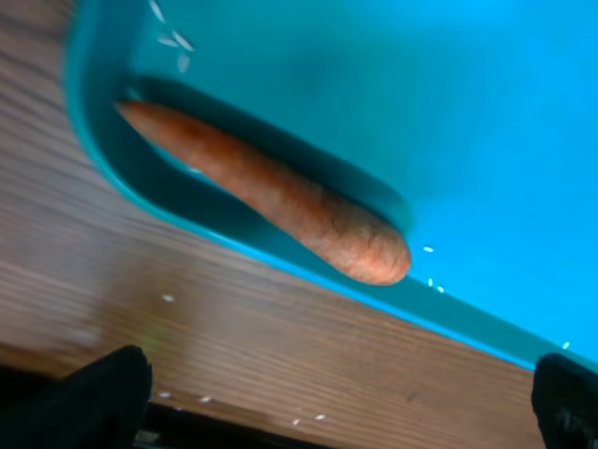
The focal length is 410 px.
- in the image, relative to the carrot, is the rectangular teal plastic tray at (520, 122) left or right?
- Right.
- As seen in the frame, should the carrot be carried up or down to reach the rectangular teal plastic tray at (520, 122)?
- Up.
- Picture the gripper moving 70 millimetres forward the way it points: would its fingertips end up short of the rectangular teal plastic tray at (520, 122)?
- Yes.
